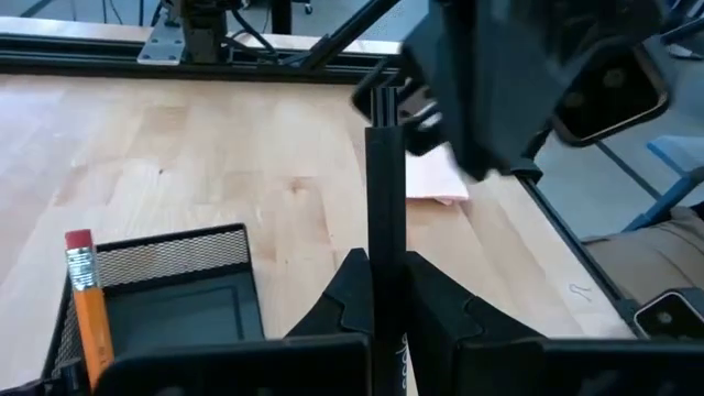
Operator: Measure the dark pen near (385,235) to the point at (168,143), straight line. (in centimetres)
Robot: The actual distance between the dark pen near (385,235) and the point at (168,143) is close to 35.9 cm.
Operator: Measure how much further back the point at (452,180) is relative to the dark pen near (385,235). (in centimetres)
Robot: The point at (452,180) is farther from the camera than the dark pen near (385,235) by 29.8 cm.
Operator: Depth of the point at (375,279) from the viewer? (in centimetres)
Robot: Looking through the camera, the point at (375,279) is about 8.4 cm away.
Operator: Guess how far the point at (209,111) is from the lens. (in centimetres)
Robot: The point at (209,111) is at a depth of 42.8 cm.
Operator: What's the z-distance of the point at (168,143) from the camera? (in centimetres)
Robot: In camera coordinates, the point at (168,143) has a depth of 37.6 cm.
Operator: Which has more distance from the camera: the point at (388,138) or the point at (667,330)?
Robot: Measured from the camera, the farther of the point at (667,330) and the point at (388,138) is the point at (667,330).
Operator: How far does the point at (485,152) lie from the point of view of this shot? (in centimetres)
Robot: The range from the camera to the point at (485,152) is 9.7 cm.
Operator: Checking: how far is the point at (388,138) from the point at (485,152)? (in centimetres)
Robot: The vector from the point at (388,138) to the point at (485,152) has a length of 2.9 cm.
